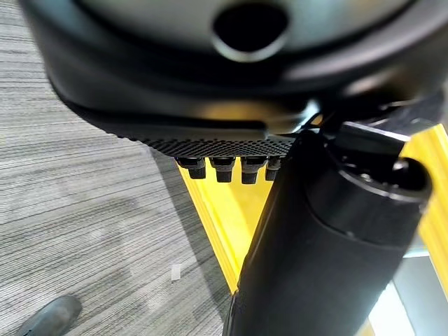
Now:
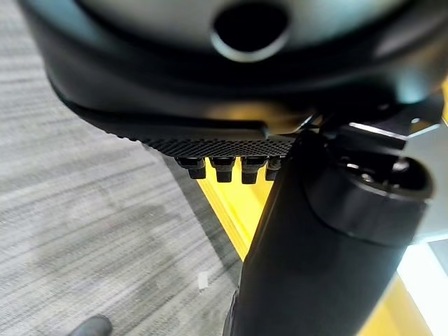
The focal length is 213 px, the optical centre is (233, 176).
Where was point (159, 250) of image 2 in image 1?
[136, 239]
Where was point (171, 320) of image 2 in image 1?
[141, 307]
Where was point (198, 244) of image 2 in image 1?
[175, 238]
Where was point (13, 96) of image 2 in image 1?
[10, 72]
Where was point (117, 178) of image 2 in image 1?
[103, 164]
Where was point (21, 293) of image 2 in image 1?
out of view
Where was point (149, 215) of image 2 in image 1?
[131, 204]
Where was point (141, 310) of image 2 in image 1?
[112, 294]
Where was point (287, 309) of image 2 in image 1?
on the gripper
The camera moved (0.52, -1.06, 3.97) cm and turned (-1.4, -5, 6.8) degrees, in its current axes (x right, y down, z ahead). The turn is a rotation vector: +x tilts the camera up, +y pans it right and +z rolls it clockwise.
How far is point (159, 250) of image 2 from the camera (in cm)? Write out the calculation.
Same point in image 1: (136, 239)
Lens distortion: small
With the camera's turn undone = (136, 239) rotated by (1.4, 5, -6.8) degrees = (166, 241)
Shift in y = 241 - 250 = -9 px, too small to triangulate
Estimated depth ~ 51.0 cm
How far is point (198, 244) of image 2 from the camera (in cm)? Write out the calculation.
Same point in image 1: (175, 238)
Lens distortion: small
With the camera's turn undone = (175, 238) rotated by (1.4, 5, -6.8) degrees = (202, 237)
Shift in y = 237 - 244 = -7 px, too small to triangulate
Estimated depth ~ 56.0 cm
